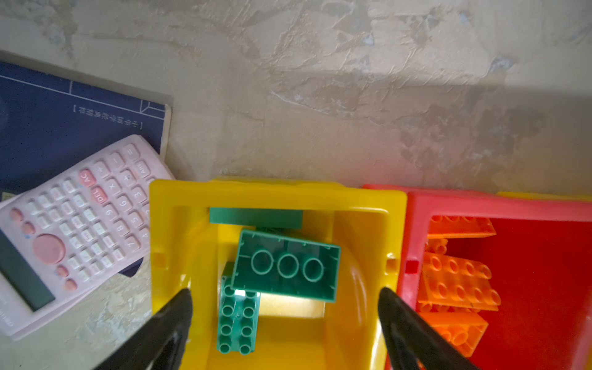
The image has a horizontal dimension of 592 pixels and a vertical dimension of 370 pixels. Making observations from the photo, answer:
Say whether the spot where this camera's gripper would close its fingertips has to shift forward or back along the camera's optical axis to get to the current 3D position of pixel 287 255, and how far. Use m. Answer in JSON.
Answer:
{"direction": "forward", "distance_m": 0.045}

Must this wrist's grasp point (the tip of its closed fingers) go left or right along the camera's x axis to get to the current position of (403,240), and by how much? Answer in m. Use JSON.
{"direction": "right", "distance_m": 0.061}

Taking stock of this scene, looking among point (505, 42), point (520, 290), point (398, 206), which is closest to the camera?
point (398, 206)

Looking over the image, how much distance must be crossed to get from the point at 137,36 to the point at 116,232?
137mm

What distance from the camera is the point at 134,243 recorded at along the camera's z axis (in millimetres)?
152

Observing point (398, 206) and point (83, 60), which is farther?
point (83, 60)

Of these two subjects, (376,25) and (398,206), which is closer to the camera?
(398,206)

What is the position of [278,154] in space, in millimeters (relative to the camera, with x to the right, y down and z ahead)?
(-5, -18, 171)

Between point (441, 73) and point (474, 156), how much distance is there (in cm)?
7.3

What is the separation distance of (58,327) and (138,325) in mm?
69

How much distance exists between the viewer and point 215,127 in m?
0.17

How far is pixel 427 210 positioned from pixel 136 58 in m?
0.21

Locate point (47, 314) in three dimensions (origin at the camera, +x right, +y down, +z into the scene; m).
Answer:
(-0.176, 0.095, 0.153)

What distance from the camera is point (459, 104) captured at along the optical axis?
17.3 cm

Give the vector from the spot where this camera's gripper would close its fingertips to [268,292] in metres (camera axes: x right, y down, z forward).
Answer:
(-0.010, 0.018, 0.040)

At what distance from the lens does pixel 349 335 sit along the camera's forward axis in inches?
5.41

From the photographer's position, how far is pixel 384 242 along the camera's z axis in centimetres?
10.5

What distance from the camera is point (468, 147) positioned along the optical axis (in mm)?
178

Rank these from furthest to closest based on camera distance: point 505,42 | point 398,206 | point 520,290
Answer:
1. point 505,42
2. point 520,290
3. point 398,206

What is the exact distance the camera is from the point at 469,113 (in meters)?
0.17

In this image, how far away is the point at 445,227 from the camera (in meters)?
0.16

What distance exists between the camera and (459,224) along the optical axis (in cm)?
16.2

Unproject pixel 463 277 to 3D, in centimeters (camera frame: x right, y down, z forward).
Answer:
(13.4, 6.9, 15.5)

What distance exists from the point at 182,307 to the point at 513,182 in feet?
0.88

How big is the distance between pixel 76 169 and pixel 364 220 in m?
0.19

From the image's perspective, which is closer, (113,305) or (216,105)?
(216,105)

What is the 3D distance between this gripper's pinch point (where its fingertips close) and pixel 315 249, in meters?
0.05
